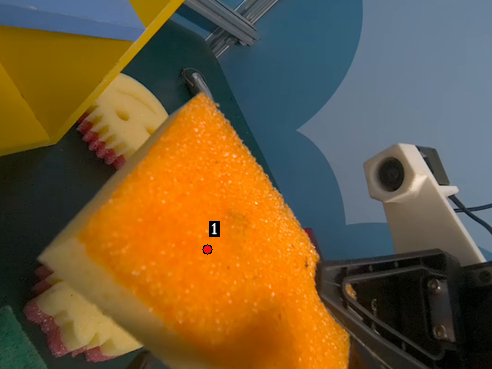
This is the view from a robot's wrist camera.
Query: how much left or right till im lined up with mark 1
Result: 1.3 centimeters to the left
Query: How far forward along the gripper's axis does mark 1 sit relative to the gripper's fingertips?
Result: roughly 2.4 centimeters
